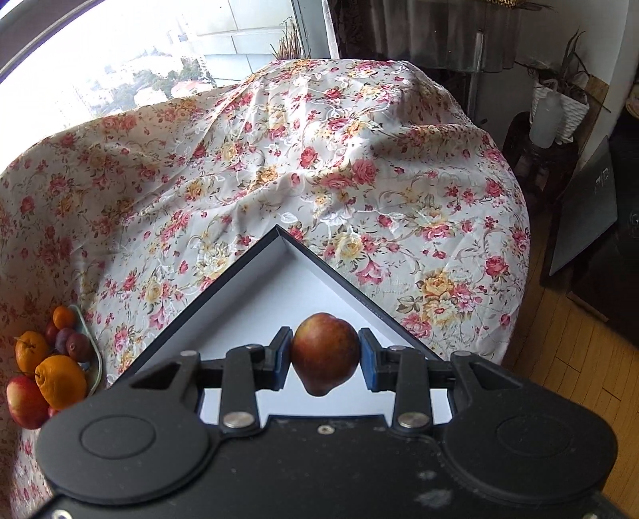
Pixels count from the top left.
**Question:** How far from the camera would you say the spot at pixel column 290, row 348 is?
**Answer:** Roughly 4.7 inches

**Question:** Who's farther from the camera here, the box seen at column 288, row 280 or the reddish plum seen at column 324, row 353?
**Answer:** The box

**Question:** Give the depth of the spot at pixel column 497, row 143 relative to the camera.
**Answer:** Roughly 24.7 inches

